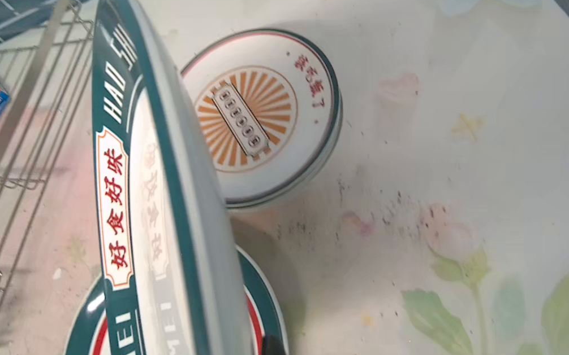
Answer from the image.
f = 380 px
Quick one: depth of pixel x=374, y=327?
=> 0.309 m
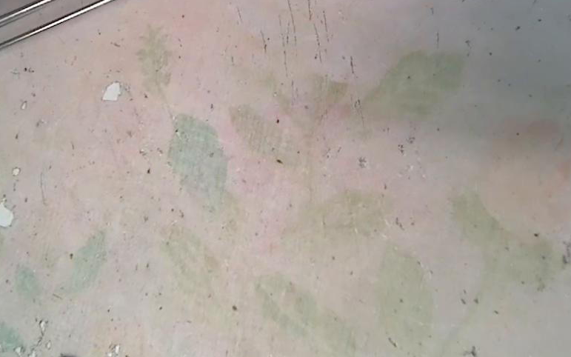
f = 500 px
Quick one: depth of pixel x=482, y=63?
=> 0.220 m
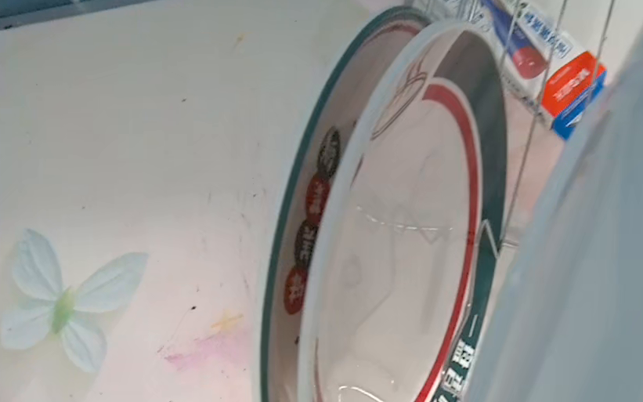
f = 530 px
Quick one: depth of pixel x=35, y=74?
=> 0.492 m
